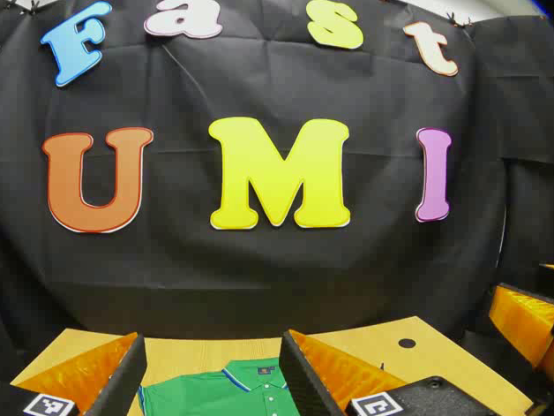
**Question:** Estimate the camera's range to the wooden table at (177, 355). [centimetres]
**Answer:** roughly 55.0 centimetres

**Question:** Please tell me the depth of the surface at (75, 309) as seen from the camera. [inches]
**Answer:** roughly 21.6 inches

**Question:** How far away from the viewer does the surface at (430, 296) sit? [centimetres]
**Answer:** roughly 74.3 centimetres

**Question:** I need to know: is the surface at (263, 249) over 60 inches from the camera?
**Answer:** no

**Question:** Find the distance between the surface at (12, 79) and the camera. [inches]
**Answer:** roughly 18.3 inches

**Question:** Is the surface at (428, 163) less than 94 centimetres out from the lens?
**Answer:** yes

